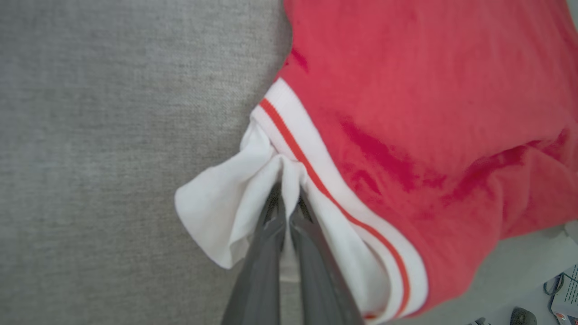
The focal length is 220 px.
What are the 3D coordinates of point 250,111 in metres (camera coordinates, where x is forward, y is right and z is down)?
(0.106, -0.018, -0.022)

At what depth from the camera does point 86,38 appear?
0.090 meters

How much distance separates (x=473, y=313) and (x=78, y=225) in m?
0.252

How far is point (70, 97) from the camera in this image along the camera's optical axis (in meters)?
0.089

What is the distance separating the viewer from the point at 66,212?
89mm

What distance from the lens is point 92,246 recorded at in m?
0.092

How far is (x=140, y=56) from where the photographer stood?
0.095 m

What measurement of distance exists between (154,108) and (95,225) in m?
0.056

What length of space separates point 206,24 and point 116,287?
125 mm

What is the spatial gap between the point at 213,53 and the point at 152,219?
0.080m

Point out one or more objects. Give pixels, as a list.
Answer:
- striped band (316, 171)

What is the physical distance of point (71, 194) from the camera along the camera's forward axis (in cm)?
8.9

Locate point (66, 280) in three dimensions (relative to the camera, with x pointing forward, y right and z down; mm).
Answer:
(89, -95, 52)

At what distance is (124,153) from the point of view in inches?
3.69

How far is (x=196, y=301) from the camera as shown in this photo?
0.103 meters
